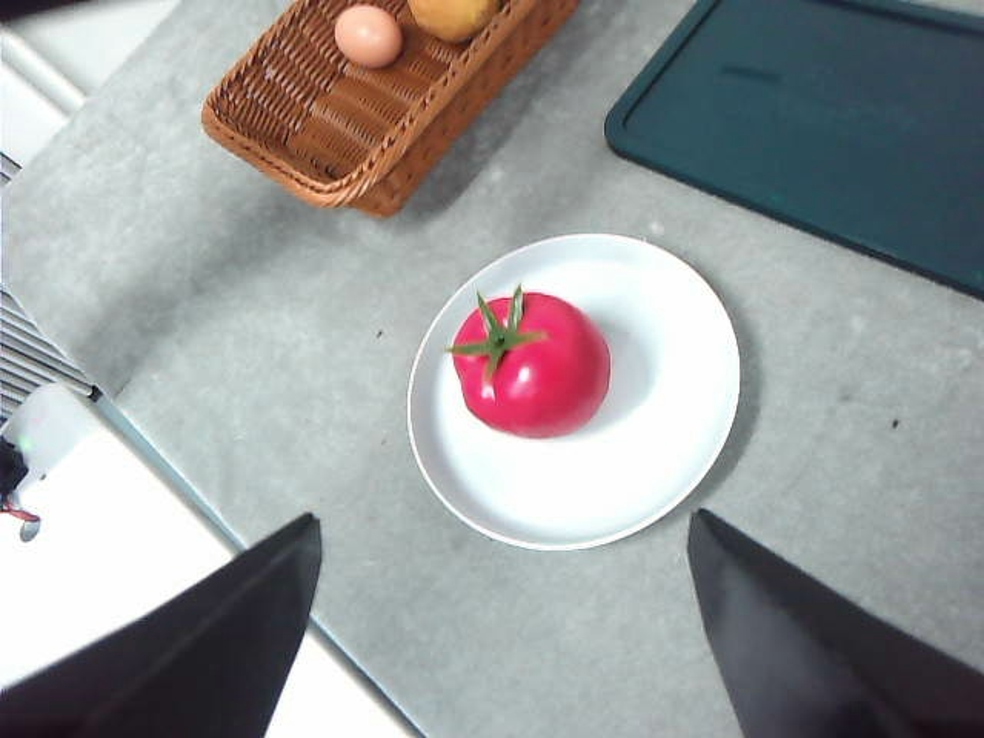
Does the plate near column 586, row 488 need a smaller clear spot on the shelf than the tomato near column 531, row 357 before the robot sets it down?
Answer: no
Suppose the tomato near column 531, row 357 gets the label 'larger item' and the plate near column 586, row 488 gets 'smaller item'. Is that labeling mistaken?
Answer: yes
